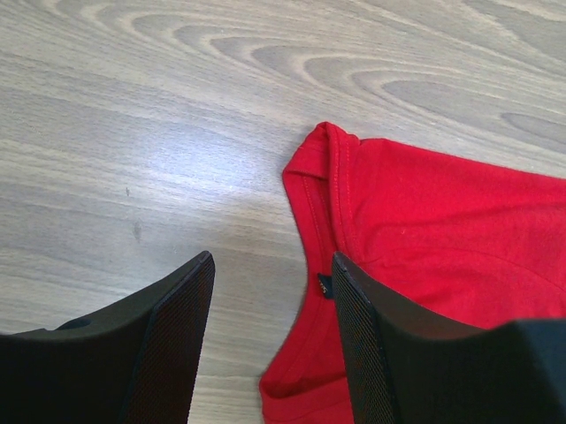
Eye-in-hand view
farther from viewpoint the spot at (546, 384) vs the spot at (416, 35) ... The spot at (416, 35).
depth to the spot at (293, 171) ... 0.227 m.
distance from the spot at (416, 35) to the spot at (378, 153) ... 0.094 m.
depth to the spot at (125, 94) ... 0.218 m.
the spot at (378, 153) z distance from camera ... 0.230 m.
